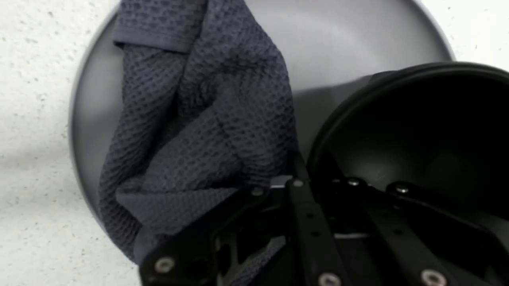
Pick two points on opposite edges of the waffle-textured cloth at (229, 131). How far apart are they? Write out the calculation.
Real size ≈ 10.4 cm
Edge pixels: (115, 131), (295, 131)
Size in the image = 295 - 115 = 180 px
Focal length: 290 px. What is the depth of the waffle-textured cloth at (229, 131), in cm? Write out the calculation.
Depth = focal length × real size / size in the image = 290 × 10.4 / 180 = 16.8 cm
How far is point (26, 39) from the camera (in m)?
0.182
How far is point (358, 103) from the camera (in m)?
0.140
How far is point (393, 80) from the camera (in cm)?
13.8
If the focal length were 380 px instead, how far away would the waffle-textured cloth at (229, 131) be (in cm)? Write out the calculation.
Depth = focal length × real size / size in the image = 380 × 10.4 / 180 = 22.0 cm
